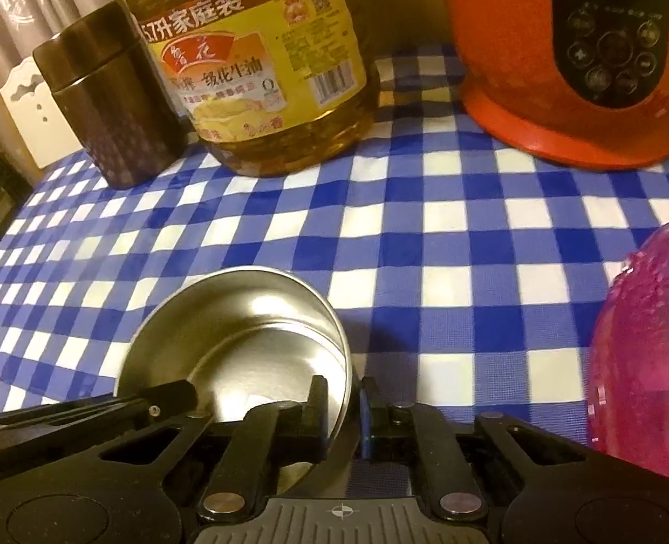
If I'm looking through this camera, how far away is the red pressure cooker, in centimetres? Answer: 16.7 cm.
